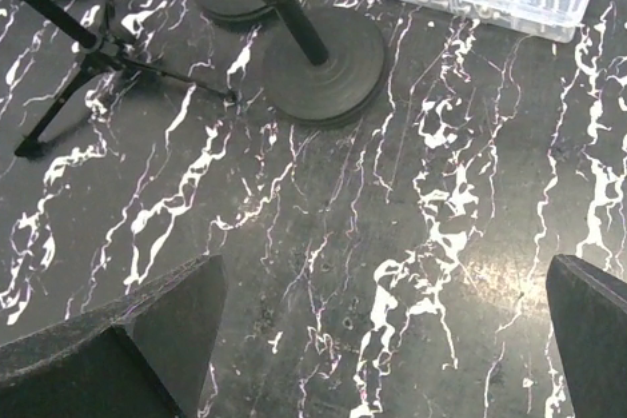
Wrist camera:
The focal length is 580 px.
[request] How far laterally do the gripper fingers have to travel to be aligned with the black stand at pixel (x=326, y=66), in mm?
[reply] left by 49 mm
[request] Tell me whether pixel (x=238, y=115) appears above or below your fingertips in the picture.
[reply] above
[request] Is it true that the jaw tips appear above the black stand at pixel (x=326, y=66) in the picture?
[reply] no
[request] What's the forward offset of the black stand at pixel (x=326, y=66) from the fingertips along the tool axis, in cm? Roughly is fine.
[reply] 31 cm
